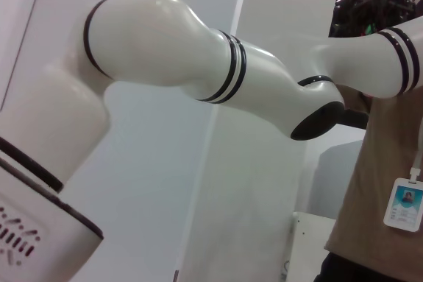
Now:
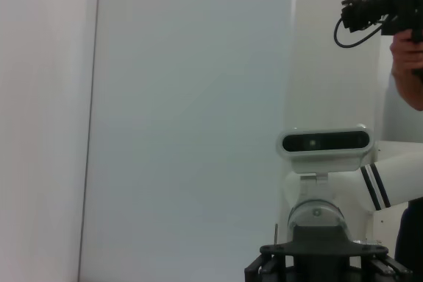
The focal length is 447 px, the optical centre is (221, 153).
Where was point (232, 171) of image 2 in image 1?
[140, 206]
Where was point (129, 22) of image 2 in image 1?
[60, 36]
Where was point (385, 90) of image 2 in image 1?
[314, 170]
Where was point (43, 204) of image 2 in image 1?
out of view
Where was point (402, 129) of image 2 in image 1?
[325, 210]
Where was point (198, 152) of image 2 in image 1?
[107, 180]
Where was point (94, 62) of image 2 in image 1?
[13, 69]
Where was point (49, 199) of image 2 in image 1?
out of view
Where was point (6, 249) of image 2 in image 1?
out of view
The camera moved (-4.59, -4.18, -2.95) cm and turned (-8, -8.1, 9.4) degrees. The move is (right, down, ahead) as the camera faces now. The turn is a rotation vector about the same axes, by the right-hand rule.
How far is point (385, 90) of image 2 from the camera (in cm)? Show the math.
Same point in image 1: (314, 170)
Lens distortion: small
With the camera's turn undone = (314, 170) rotated by (8, 8.1, -9.4) degrees = (379, 85)
Parallax in x = 379 − 385 = -6 px, too small to triangulate
Depth by eye ≈ 390.4 cm
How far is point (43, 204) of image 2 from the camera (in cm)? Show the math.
Same point in image 1: out of view, so can't triangulate
Depth by eye ≈ 76.1 cm
